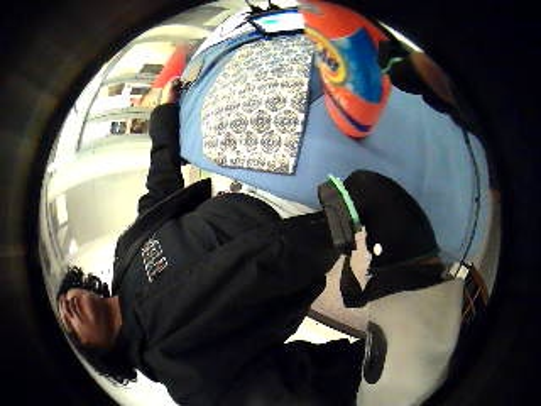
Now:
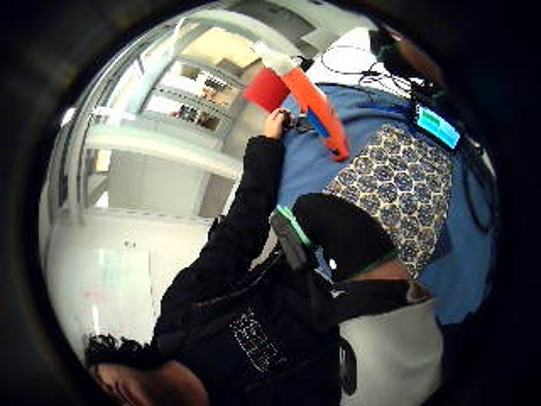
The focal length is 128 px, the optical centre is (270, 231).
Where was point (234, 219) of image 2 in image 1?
[150, 179]
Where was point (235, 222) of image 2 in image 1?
[150, 181]
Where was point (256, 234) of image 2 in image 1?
[166, 185]
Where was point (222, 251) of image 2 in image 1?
[140, 210]
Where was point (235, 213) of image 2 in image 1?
[149, 174]
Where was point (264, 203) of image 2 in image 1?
[167, 155]
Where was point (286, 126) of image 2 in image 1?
[179, 89]
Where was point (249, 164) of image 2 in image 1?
[150, 133]
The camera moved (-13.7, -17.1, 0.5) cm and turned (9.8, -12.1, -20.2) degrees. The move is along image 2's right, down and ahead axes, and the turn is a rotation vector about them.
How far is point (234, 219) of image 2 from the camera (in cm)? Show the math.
In image 1: (150, 179)
Lens distortion: too large to triangulate
Depth by eye ≈ 36.2 cm
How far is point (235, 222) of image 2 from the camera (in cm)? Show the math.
In image 1: (150, 181)
Lens distortion: too large to triangulate
Depth by eye ≈ 35.8 cm
